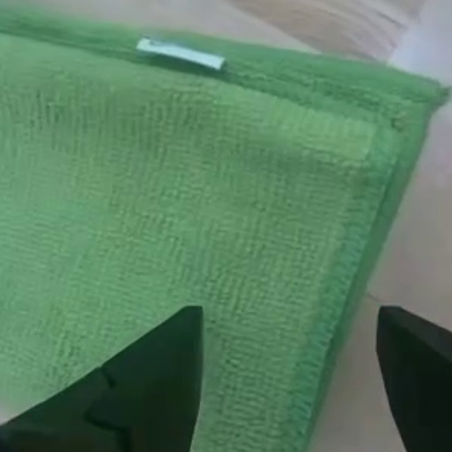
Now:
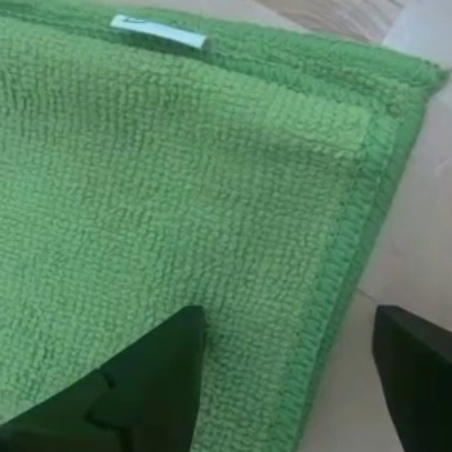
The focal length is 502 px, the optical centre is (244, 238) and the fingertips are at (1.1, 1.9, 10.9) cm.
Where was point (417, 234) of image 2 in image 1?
[421, 239]
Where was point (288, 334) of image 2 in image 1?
[298, 334]
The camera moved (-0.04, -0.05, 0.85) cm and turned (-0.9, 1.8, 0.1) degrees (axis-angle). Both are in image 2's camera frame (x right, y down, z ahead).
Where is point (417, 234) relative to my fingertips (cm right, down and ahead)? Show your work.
Match in image 1: (421, 239)
Lens distortion: small
Corrected for the turn = (421, 239) rotated by (0.9, -1.8, -0.1) degrees = (403, 231)
Disparity in x = 403 − 417 = -14 px
Pixels from centre = 403 − 244 = 159 px
Depth = (focal length × move right − pixels from centre × move ahead) / disparity = (502 × (-0.04) − 159 × 0.85) / (-14) = (-20.08 − 135.15) / (-14) = -155.23 / (-14) = 11.1 cm
Right of the camera = (x − centre x) × depth / focal length = (417 − 244) × 11.1 / 502 = 3.8 cm
Down from the camera = (y − centre y) × depth / focal length = (234 − 238) × 11.1 / 502 = -0.1 cm
Offset = (right, down, depth) − fingertips = (3.8, -0.1, 11.1) − (1.1, 1.9, 10.9) = (2.7, -2.0, 0.2) cm
Is that point where the fingertips would close? maybe
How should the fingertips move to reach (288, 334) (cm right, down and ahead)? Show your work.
Match in image 1: (298, 334)
Lens distortion: small
Corrected for the turn = (298, 334) rotated by (0.9, -1.8, -0.1) degrees = (282, 326)
Disparity in y = 326 − 334 = -8 px, too small to triangulate
Depth ≈ 11.1 cm
Right of the camera = (x − centre x) × depth / focal length = (288 − 244) × 11.1 / 502 = 1.0 cm
Down from the camera = (y − centre y) × depth / focal length = (334 − 238) × 11.1 / 502 = 2.1 cm
Offset = (right, down, depth) − fingertips = (1.0, 2.1, 11.1) − (1.1, 1.9, 10.9) = (-0.1, 0.2, 0.2) cm
Is that point where the fingertips would close? yes
